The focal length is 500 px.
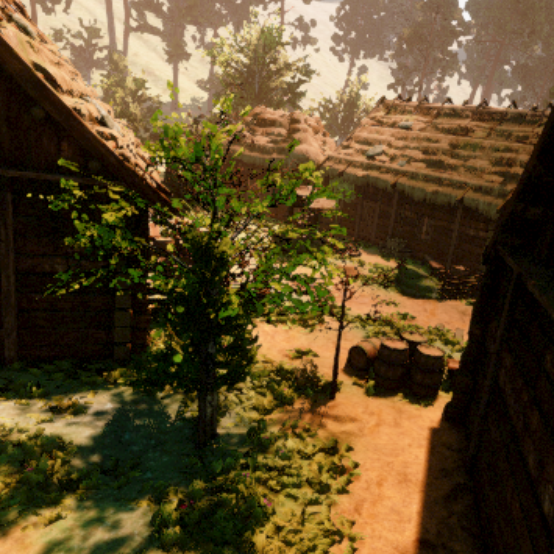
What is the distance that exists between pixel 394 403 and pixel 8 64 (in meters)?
9.20

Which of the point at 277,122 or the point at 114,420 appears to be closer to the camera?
the point at 114,420

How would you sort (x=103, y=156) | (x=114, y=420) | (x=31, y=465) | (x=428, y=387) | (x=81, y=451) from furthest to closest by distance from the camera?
(x=428, y=387) → (x=103, y=156) → (x=114, y=420) → (x=81, y=451) → (x=31, y=465)

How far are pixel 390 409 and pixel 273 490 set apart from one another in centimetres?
352

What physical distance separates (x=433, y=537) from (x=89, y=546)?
443cm

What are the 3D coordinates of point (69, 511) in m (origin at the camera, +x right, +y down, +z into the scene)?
(-2.65, 3.09, 6.99)

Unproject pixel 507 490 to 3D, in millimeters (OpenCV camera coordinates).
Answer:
(2930, 2709, 5883)

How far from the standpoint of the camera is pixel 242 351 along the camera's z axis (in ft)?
26.9

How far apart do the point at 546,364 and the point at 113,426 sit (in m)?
6.88

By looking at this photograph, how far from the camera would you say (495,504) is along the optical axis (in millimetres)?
6374

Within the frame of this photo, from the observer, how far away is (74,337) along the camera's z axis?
10.8 meters

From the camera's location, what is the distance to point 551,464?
455 centimetres

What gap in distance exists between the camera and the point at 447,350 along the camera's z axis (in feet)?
42.7

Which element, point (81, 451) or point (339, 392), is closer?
point (81, 451)

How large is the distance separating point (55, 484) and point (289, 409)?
418cm

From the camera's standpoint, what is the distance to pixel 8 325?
33.8 ft

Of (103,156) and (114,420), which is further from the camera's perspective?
(103,156)

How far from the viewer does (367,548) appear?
6452mm

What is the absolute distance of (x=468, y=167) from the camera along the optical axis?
22481 mm

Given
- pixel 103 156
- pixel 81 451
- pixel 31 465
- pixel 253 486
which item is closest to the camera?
pixel 253 486

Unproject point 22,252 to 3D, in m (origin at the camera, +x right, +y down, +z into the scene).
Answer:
(-4.57, -0.44, 10.05)

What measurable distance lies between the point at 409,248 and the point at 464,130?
6698 millimetres

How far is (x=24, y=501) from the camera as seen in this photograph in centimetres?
707
